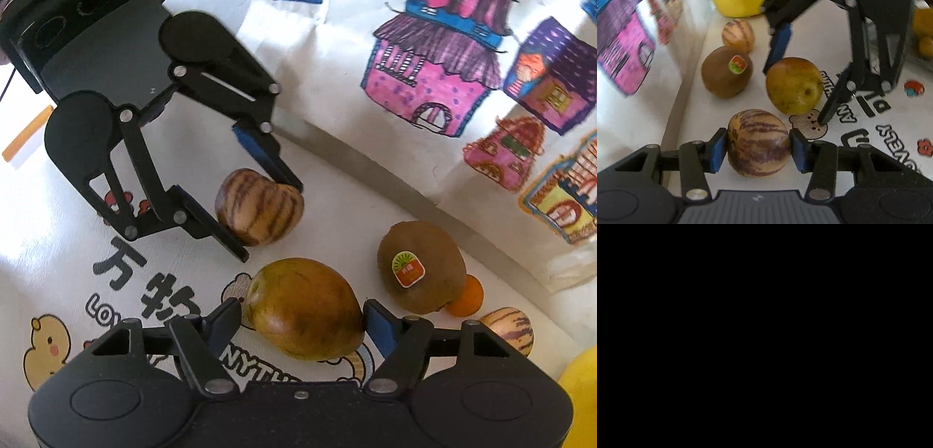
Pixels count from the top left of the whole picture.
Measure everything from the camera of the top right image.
Ignore everything else; how wide is the round purple-striped cream melon at (757, 142)? Use a full sentence.
Width-wise, the round purple-striped cream melon at (757, 142) comes in at 1.7 inches.
Need depth of the printed white desk at (873, 134) from the camera. Use a full sentence.
The picture puts the printed white desk at (873, 134) at a depth of 6.1 inches.
